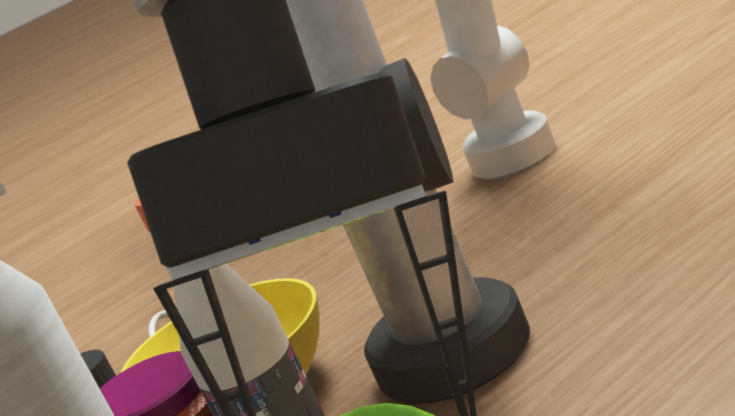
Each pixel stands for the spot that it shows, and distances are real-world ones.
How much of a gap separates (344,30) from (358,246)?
146 mm

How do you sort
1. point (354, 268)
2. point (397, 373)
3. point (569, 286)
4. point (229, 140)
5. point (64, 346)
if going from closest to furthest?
point (229, 140) → point (64, 346) → point (397, 373) → point (569, 286) → point (354, 268)

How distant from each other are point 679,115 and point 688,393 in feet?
1.536

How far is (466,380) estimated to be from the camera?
1.632 feet

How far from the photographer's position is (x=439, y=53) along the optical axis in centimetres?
171.6

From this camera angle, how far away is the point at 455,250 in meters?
0.819

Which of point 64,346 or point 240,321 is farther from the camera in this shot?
point 240,321

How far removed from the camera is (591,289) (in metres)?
0.874

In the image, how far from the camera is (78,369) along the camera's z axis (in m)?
0.585

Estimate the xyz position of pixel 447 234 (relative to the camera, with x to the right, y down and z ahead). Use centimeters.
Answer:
(3.3, 1.1, 49.2)

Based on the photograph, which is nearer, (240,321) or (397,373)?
(240,321)

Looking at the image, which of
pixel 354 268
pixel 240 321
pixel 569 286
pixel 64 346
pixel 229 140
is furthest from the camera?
pixel 354 268

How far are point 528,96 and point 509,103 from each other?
0.725 feet

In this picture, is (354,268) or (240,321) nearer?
(240,321)

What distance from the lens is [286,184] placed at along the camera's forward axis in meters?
0.468

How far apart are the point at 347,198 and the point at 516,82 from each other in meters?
0.712

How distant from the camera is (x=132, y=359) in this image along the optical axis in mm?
938

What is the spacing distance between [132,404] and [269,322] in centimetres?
10.5

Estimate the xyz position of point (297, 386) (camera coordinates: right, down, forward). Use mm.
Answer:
(-41, 106, 703)

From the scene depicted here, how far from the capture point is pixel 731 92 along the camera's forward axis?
1.119 meters

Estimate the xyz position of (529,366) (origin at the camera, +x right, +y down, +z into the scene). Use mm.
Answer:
(110, 108, 809)

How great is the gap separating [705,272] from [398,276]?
0.711 ft

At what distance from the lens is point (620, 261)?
2.939 feet
